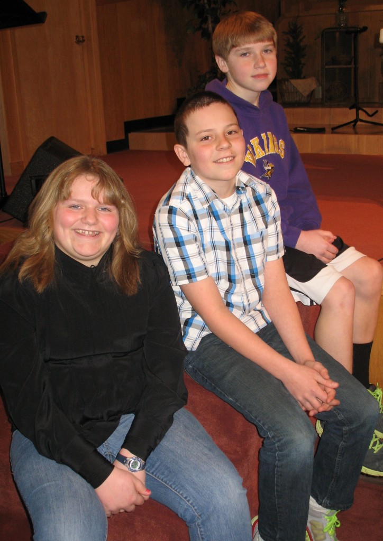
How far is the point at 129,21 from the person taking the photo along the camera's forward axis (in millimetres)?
6031

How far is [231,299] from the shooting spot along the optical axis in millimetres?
1513

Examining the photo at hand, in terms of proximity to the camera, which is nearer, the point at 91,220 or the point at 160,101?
the point at 91,220

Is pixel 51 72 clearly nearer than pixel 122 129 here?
Yes

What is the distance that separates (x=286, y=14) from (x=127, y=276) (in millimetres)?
7960

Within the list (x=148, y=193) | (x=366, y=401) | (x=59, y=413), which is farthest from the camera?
(x=148, y=193)

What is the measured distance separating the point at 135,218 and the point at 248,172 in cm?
57

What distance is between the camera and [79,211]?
128cm

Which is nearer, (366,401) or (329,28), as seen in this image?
(366,401)

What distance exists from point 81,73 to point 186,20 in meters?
1.90

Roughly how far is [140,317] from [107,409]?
0.73 feet

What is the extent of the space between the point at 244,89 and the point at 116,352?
106cm

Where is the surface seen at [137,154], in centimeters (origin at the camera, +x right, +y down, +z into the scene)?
(-55, -119, 570)

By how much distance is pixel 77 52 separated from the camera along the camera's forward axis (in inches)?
210

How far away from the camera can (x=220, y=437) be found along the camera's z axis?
1.46 metres

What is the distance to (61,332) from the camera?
1.24m

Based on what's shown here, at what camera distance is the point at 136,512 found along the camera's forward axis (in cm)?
132

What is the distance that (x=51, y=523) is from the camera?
1.04 metres

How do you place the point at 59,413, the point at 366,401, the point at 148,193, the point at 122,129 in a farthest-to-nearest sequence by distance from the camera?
the point at 122,129
the point at 148,193
the point at 366,401
the point at 59,413

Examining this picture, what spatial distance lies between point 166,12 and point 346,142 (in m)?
2.84

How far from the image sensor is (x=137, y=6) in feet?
20.0

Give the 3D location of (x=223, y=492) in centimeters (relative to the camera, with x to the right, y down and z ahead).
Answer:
(7, 46, 116)

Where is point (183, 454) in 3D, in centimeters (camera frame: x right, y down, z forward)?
(-2, 41, 123)
